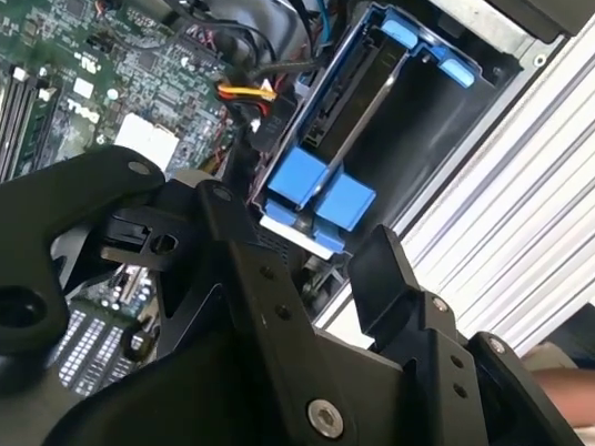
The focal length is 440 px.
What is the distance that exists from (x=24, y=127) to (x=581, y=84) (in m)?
0.44

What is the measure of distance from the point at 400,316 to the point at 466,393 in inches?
1.46

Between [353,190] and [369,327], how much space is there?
0.342ft

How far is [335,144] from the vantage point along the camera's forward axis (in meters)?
0.22

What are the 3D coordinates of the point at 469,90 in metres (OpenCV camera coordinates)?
(0.089, -0.069, 0.226)

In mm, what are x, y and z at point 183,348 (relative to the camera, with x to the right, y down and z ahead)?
(-19, 21, 73)

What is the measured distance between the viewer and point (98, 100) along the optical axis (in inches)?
13.50

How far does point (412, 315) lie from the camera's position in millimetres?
117

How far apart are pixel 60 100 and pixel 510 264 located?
42.6cm

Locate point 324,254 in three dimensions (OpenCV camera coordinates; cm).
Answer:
(1.5, 1.8, 24.3)

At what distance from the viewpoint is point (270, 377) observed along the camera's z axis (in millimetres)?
66

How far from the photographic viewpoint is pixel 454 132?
219 mm

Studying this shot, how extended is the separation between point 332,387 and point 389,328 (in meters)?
0.06

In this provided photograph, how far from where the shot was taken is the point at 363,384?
0.272 ft

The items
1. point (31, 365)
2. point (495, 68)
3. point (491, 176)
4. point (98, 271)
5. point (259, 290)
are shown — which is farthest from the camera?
point (491, 176)

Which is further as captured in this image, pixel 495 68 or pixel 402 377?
pixel 495 68

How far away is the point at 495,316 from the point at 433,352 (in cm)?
41.0

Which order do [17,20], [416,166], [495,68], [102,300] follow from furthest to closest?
[102,300]
[17,20]
[416,166]
[495,68]

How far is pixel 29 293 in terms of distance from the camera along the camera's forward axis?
0.06 metres

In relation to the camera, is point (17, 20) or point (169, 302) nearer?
point (169, 302)

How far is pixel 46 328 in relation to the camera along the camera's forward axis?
61 mm

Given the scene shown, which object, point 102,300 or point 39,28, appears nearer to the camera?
point 39,28

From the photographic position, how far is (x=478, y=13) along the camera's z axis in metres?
0.17
